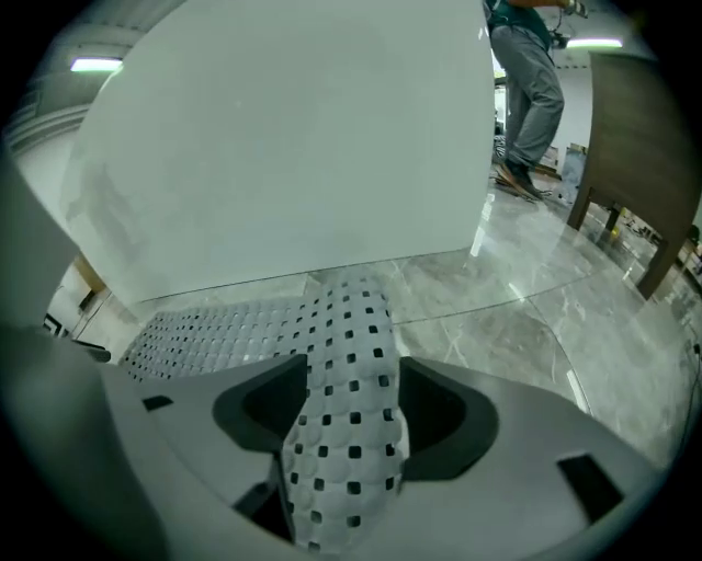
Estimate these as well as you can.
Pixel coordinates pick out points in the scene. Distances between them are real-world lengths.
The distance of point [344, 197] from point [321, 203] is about 46 mm.
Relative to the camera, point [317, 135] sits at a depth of 242 mm.
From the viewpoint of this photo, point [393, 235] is 333 mm away.
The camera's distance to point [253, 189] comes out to 289 mm.
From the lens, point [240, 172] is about 270 mm away.
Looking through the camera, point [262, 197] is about 299 mm away.
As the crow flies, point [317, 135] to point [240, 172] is 174 mm.
